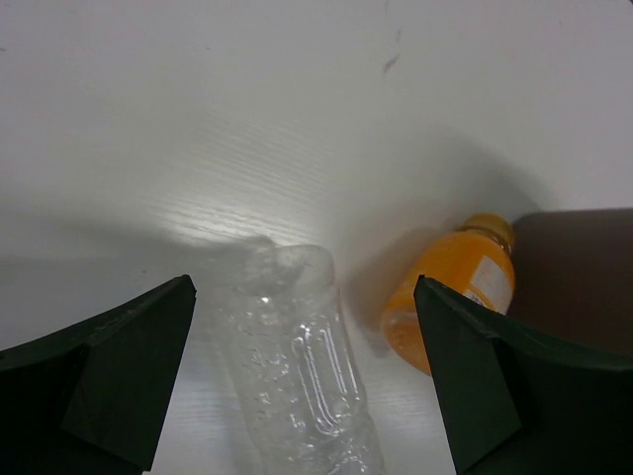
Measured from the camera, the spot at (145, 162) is 0.18 meters away.
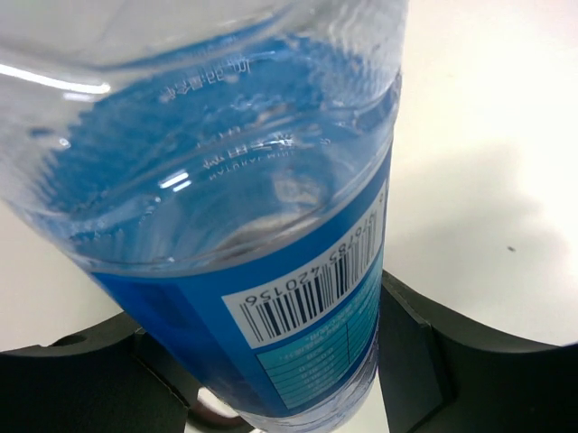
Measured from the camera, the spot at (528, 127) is 0.38 meters away.
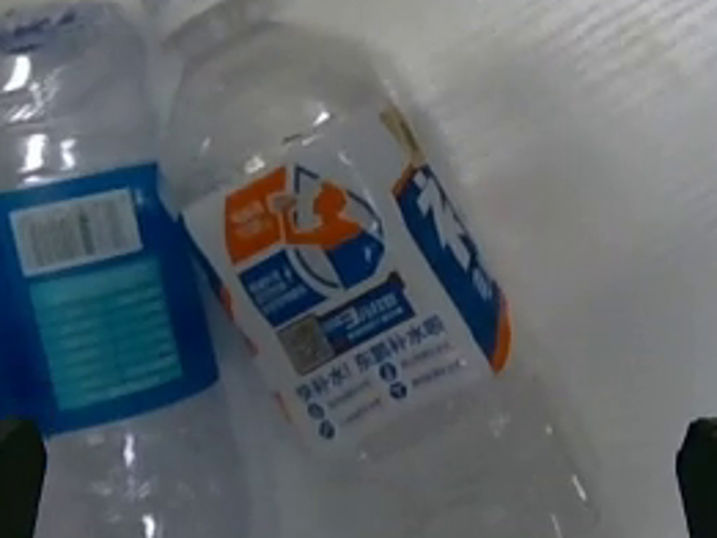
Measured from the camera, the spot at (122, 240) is 0.27 meters away.
